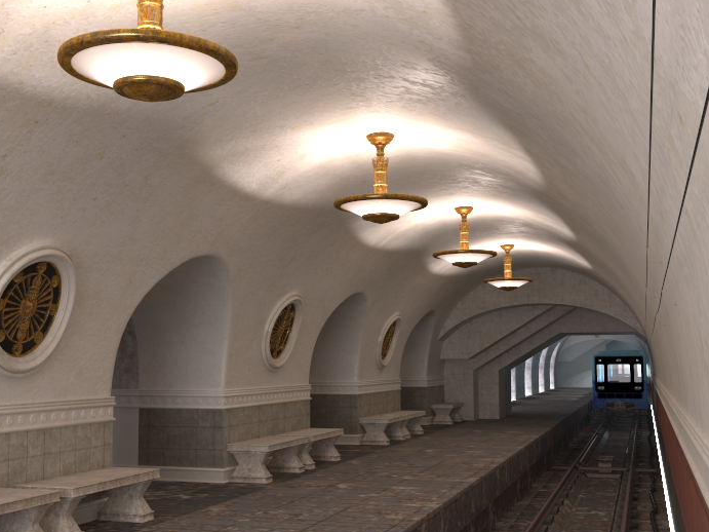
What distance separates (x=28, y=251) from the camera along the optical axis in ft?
25.2

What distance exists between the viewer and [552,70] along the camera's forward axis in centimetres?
447

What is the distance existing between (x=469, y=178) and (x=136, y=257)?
4680mm

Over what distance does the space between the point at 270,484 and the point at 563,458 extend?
14885 millimetres

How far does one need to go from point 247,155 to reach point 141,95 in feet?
14.1

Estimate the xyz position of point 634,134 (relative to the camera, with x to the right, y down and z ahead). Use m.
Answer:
(0.99, -0.47, 3.27)

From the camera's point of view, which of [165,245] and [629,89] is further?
[165,245]

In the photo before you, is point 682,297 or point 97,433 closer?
point 682,297

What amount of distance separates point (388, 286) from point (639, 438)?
16690mm

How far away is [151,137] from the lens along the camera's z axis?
8.03 metres

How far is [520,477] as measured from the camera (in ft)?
58.0

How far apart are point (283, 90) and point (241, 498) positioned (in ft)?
16.3

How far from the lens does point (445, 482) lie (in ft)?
39.4

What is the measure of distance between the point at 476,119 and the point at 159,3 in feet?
12.5

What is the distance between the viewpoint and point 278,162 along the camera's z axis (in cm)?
996

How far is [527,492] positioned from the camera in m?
18.3

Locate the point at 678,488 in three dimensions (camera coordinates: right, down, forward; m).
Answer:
(2.92, 2.00, 8.22)

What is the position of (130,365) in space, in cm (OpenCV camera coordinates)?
(-311, 137, 1254)

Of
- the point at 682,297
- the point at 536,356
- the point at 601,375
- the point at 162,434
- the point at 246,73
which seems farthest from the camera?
the point at 536,356

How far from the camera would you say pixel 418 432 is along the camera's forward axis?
66.7 feet

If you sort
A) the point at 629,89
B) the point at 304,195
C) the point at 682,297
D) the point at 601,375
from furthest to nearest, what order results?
1. the point at 601,375
2. the point at 304,195
3. the point at 682,297
4. the point at 629,89

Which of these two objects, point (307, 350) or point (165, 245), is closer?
point (165, 245)

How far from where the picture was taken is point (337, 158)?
10496 mm
